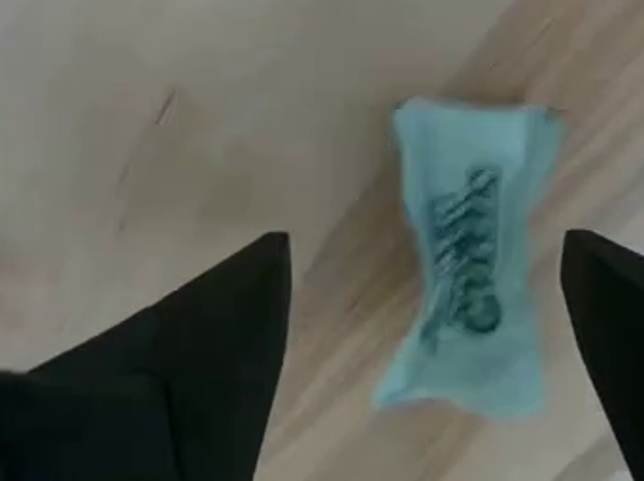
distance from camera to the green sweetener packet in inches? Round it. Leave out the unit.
5
